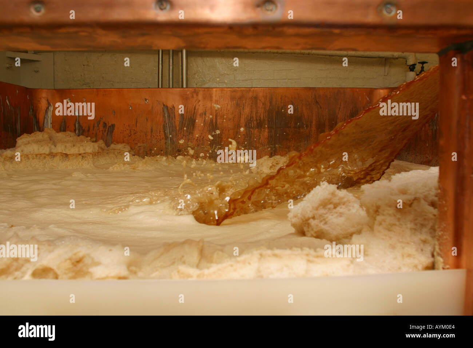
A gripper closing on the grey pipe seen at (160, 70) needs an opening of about 0.1 feet.
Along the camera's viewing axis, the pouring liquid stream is 4.8 feet out.
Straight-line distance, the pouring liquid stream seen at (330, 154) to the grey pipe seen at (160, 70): 5.5 feet.
